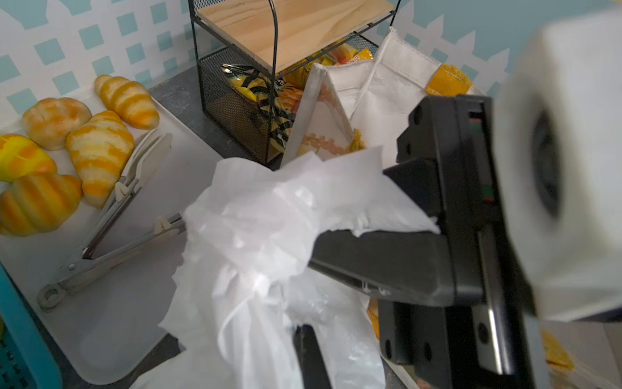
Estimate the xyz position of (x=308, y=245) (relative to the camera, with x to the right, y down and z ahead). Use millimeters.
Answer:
(-1, 14, 92)

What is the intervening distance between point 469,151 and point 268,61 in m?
0.29

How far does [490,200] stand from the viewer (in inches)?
4.24

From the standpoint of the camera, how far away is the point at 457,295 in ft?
0.32

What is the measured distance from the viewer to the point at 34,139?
0.38 m

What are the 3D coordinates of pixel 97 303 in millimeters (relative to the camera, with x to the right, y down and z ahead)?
(-235, 110, 321)

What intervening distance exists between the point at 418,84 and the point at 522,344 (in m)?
0.30

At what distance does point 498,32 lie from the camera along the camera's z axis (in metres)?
0.50

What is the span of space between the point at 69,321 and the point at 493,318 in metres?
0.38

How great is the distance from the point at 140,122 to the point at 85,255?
8.21 inches

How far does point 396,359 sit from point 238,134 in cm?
40.6

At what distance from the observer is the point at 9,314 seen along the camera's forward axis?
0.22 meters

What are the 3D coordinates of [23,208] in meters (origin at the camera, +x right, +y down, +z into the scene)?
(-0.326, 0.014, 0.320)

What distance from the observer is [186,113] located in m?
0.50

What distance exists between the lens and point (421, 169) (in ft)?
0.38

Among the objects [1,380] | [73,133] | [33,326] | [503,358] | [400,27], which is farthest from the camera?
[400,27]

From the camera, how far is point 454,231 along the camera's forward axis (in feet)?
0.34

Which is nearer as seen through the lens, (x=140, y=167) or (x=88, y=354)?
(x=88, y=354)

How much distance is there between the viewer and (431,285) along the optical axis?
3.81 inches

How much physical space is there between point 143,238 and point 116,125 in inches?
6.89

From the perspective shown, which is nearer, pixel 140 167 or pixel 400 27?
pixel 140 167

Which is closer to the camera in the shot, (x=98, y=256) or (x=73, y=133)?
(x=98, y=256)

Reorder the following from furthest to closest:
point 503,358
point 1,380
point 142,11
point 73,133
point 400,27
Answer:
1. point 400,27
2. point 142,11
3. point 73,133
4. point 1,380
5. point 503,358
